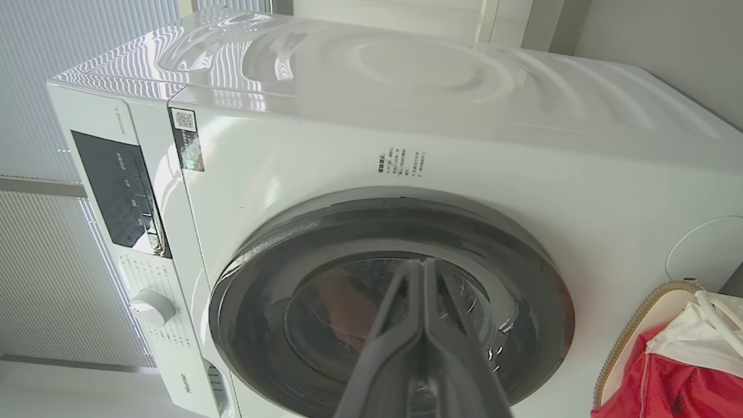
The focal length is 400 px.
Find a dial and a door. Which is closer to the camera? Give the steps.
Dial: pixel (150, 307), depth ≈ 51.5 cm
Door: pixel (391, 223), depth ≈ 39.5 cm
Compare the depths: 39.5 < 51.5
Closer: door
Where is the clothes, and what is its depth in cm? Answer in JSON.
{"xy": [688, 401], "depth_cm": 43.7}
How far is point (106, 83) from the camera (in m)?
0.383
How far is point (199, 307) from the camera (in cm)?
52.7
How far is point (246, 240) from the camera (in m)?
0.463
